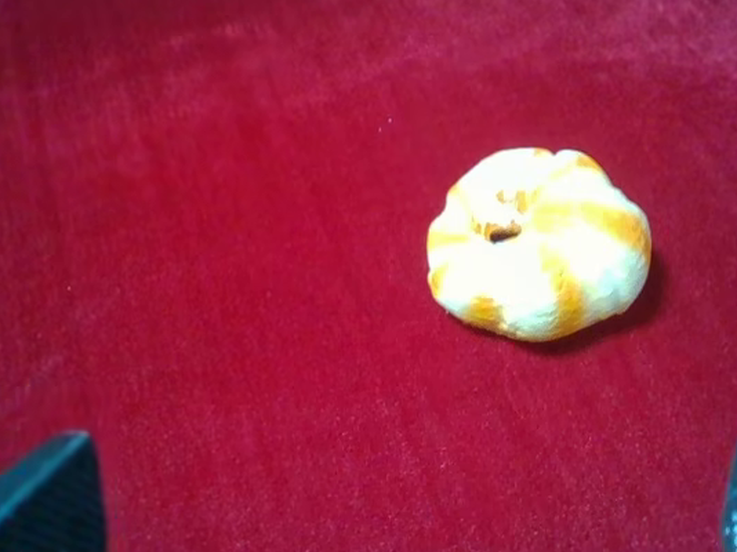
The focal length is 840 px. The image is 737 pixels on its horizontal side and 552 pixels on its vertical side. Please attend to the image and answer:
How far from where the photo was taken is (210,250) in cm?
45.3

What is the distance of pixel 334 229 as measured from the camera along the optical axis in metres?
0.455

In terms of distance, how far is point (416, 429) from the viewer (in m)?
0.390

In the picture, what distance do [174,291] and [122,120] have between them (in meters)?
0.132

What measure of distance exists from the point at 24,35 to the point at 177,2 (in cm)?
10.2

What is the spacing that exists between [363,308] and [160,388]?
107mm

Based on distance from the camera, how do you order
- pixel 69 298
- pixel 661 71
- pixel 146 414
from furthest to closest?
pixel 661 71
pixel 69 298
pixel 146 414

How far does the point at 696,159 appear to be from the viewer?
1.513 ft

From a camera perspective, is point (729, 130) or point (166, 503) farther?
point (729, 130)

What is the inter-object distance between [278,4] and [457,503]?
349mm

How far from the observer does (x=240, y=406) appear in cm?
40.3

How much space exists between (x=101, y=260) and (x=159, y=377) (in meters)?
0.082

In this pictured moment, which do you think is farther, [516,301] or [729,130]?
[729,130]

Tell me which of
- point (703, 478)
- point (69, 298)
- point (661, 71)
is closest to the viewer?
point (703, 478)

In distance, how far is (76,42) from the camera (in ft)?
1.807

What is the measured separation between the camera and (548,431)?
385 mm

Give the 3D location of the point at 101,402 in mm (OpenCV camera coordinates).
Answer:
(-129, 61, 409)

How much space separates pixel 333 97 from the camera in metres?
0.508

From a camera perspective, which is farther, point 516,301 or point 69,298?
point 69,298

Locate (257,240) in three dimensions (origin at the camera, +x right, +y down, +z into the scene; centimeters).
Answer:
(-6.0, -1.9, 45.5)

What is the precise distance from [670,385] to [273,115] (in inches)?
10.65

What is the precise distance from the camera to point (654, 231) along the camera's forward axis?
43.9 cm

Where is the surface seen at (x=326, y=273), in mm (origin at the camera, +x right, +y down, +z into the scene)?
(-22, -1, 440)
